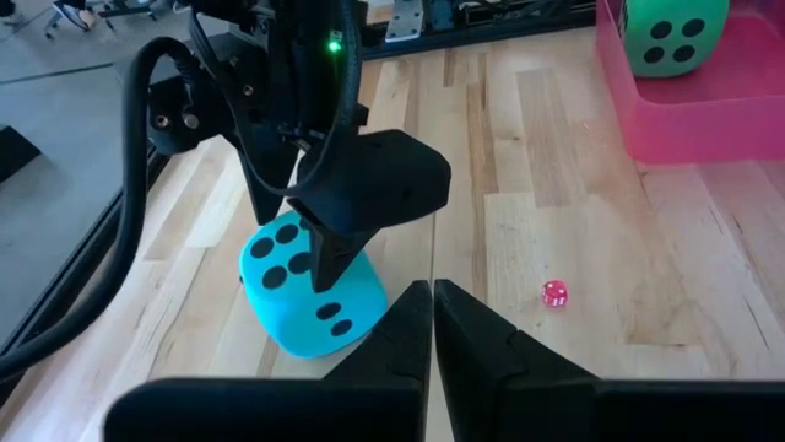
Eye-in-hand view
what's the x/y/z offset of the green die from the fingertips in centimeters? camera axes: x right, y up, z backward 24.9, 20.5, -26.3
